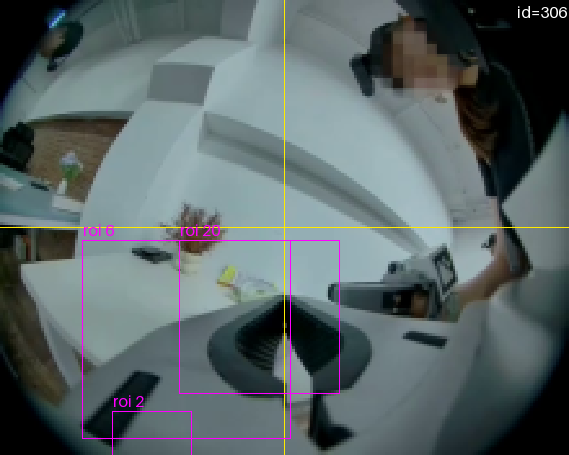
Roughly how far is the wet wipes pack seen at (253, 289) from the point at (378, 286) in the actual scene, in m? 0.354
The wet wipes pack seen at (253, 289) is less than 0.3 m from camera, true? No
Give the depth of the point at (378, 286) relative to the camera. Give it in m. 0.123
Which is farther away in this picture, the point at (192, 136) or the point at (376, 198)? point at (376, 198)
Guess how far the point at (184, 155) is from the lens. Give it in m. 0.514
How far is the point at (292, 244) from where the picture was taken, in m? 0.754
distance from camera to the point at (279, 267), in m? 0.723
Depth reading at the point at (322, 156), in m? 0.672
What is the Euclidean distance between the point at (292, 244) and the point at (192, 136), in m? 0.780
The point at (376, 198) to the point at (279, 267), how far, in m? 0.790
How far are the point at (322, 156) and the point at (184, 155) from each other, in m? 0.710
